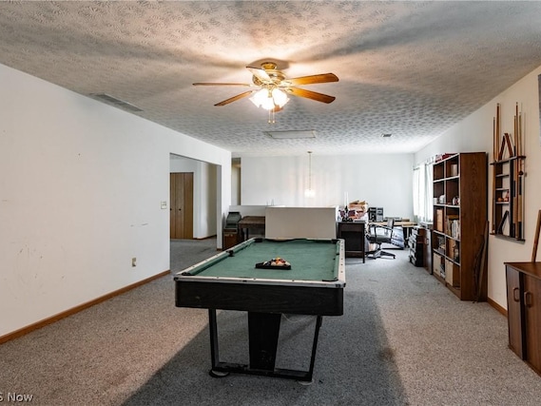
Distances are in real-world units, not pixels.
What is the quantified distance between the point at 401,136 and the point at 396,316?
12.2ft

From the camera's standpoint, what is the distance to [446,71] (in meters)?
2.96

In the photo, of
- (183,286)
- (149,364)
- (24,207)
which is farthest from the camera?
(24,207)

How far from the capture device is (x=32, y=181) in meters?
3.22

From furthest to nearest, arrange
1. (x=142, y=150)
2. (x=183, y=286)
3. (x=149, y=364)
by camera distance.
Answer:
(x=142, y=150) > (x=149, y=364) > (x=183, y=286)

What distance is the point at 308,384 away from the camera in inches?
88.3

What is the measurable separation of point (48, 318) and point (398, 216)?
25.5ft

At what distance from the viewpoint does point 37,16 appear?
84.3 inches

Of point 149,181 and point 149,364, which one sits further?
point 149,181

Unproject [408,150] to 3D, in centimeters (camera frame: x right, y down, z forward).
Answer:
(341, -129, 787)

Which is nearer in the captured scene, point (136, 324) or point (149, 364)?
point (149, 364)

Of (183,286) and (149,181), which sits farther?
(149,181)

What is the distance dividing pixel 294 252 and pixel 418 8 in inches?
91.0

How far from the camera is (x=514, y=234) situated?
3212 mm

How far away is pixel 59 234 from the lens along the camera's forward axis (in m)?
3.51

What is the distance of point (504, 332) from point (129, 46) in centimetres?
417

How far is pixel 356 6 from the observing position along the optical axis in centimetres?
195

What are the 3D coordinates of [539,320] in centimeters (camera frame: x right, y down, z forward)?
(195, 85, 227)

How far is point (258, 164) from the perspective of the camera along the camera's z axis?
374 inches

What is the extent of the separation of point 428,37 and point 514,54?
903mm

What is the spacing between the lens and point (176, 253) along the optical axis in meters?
7.28

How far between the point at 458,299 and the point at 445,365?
6.06ft

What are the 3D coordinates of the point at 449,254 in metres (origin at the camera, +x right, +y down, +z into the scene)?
(2.54, 0.73, 4.51)
